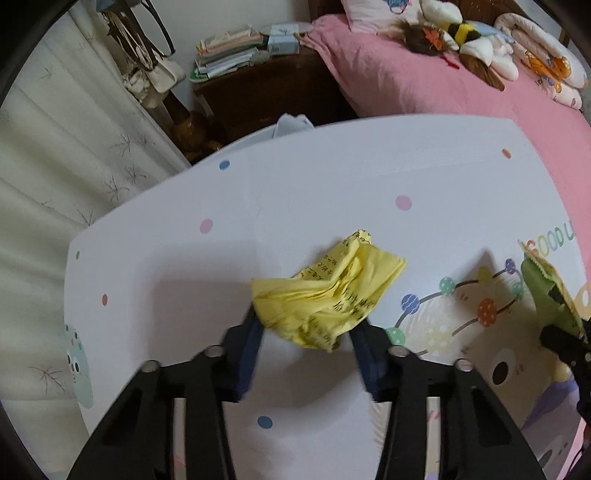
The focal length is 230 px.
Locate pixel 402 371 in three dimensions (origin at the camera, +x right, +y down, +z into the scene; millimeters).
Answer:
(34, 42, 67)

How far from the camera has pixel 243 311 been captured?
0.462 ft

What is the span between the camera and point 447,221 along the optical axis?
0.137 metres

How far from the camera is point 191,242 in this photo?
163 millimetres

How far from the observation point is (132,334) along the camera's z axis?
0.148 meters

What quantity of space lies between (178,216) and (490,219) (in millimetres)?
256

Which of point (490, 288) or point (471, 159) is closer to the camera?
point (490, 288)

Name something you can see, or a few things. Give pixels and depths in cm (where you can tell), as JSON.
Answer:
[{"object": "crumpled yellow paper", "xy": [328, 291], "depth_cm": 9.7}, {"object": "green wrapper", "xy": [546, 291]}, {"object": "white table", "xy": [295, 177], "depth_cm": 16.5}]

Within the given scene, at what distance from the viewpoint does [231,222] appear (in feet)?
0.533

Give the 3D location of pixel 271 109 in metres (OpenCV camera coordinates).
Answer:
(-0.121, -0.527, 0.726)

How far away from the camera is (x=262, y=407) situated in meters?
0.119

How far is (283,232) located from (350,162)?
7.4cm

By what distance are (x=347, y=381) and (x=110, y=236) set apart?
0.888 ft

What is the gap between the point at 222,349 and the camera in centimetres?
7.8

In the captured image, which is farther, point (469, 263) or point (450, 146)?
point (450, 146)

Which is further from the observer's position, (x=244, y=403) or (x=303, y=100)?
(x=303, y=100)

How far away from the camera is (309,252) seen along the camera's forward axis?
146 millimetres

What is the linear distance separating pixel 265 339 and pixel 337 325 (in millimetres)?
61
